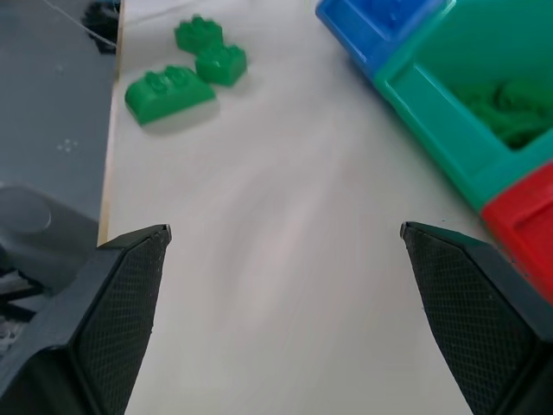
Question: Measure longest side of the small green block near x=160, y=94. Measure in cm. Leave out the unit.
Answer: 5.5

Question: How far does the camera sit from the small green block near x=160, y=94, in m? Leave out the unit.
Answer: 0.240

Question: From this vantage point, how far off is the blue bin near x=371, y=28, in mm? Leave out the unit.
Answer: 246

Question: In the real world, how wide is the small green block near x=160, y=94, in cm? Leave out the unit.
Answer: 3.2

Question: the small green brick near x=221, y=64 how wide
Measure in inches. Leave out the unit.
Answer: 1.7

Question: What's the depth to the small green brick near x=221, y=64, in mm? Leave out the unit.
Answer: 267

